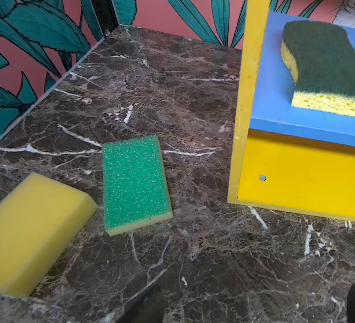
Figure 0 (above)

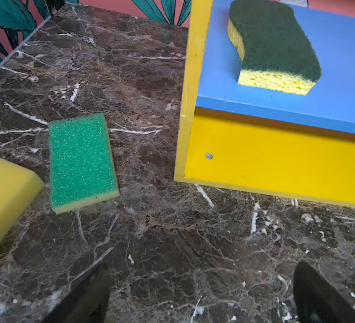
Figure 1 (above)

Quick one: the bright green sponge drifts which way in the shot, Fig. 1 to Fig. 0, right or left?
right
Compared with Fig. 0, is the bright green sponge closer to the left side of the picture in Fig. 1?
yes
